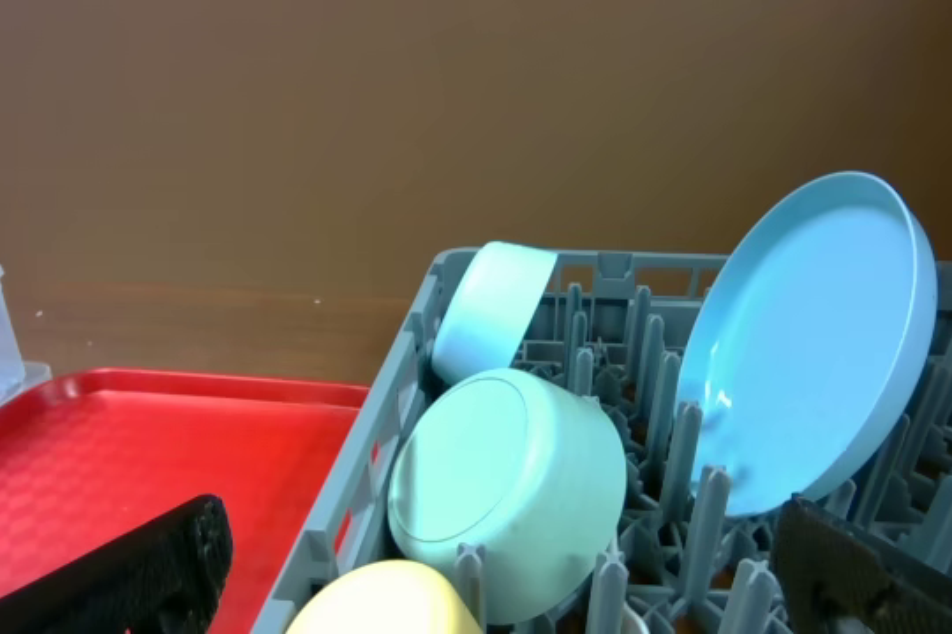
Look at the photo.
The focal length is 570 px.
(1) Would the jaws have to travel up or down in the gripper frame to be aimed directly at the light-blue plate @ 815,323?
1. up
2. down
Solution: 2.
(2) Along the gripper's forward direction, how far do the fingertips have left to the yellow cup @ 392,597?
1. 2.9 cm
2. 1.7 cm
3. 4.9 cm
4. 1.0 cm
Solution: 3.
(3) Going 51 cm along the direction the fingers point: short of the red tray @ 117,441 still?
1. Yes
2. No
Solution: 2.
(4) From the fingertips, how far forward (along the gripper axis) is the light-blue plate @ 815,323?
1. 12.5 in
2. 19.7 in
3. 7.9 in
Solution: 3.
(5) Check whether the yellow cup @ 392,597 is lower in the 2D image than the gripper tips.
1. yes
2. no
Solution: 1.
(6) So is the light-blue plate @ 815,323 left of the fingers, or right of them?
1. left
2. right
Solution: 2.
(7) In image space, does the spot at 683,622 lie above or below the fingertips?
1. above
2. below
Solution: 2.
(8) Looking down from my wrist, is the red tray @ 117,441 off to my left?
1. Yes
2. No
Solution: 1.
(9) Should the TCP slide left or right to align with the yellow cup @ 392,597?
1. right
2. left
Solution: 2.
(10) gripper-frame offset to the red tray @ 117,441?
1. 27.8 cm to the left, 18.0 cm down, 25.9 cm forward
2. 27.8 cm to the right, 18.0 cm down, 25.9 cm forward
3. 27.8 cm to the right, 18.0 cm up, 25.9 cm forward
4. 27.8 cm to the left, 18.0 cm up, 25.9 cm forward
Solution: 1.
